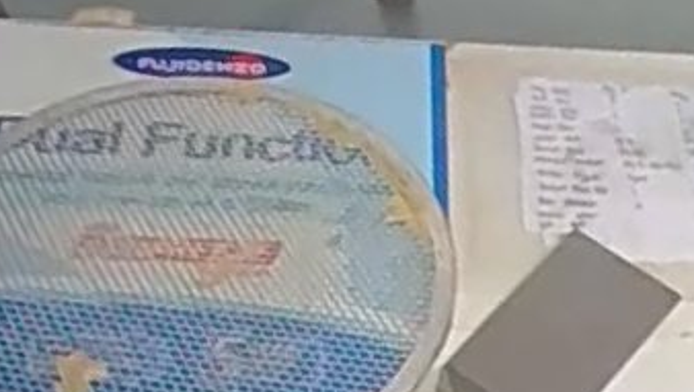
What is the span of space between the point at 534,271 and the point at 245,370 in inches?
6.72

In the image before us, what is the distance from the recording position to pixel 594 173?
0.822 m

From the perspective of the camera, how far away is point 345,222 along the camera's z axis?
2.562 feet

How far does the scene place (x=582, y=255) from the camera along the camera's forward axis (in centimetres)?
77.2

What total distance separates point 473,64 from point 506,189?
3.48 inches

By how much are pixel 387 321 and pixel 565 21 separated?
16.42 inches

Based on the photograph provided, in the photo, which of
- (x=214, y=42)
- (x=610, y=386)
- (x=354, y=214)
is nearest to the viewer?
(x=610, y=386)

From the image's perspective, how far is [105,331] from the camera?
0.731 m

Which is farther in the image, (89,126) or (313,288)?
(89,126)

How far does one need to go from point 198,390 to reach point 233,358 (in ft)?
0.087

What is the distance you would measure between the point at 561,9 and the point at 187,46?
32.1 centimetres

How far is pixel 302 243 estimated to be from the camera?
2.527 feet

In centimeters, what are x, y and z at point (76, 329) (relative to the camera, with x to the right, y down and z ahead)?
(-14.6, 7.2, 73.1)

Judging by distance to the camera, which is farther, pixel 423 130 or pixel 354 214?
pixel 423 130

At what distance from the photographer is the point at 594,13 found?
1.038 meters

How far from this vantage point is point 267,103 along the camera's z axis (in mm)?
859

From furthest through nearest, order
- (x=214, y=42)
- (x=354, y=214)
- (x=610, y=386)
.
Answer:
(x=214, y=42) > (x=354, y=214) > (x=610, y=386)

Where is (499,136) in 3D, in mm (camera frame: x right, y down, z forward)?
(103, -40, 897)

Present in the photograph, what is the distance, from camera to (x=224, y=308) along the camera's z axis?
0.740m

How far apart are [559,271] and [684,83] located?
20.4 centimetres

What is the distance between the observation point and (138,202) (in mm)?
800

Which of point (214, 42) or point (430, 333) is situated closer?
point (430, 333)

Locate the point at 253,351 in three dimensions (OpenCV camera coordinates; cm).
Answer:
(-5.0, 8.3, 71.7)
